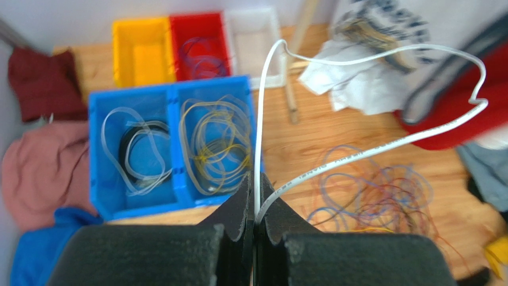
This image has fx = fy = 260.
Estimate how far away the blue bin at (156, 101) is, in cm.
49.9
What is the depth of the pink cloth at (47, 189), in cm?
51.7
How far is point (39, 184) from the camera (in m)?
0.50
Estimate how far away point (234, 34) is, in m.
0.65
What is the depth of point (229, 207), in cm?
9.2
